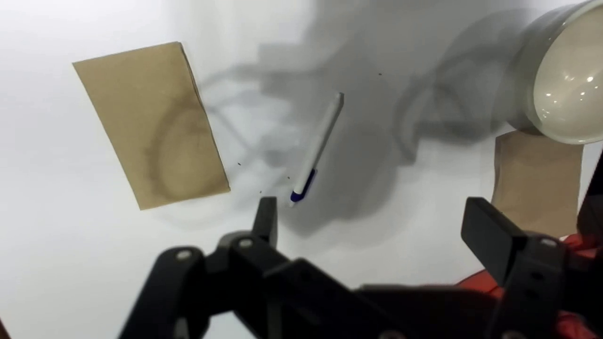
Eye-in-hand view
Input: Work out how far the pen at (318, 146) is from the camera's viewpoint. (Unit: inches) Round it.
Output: 15
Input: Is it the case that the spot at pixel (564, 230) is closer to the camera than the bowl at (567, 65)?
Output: no
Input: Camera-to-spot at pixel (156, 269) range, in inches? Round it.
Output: 4
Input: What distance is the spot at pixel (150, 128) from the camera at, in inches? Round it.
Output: 14
